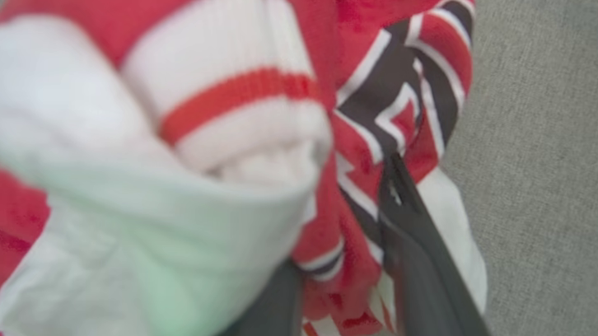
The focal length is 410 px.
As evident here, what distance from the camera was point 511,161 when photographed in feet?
0.59

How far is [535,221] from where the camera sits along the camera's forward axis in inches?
7.01

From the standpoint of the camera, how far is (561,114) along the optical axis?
0.18m

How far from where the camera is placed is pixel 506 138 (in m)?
0.18

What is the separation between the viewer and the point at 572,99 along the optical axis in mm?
183

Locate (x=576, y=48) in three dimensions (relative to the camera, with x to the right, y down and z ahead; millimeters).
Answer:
(140, -60, 185)

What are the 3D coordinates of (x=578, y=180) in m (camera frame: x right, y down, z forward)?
(0.133, 0.007, 0.180)

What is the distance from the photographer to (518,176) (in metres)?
0.18

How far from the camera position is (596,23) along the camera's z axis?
187 mm

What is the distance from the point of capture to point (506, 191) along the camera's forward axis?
0.588ft

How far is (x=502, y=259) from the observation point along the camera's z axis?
17.7 centimetres
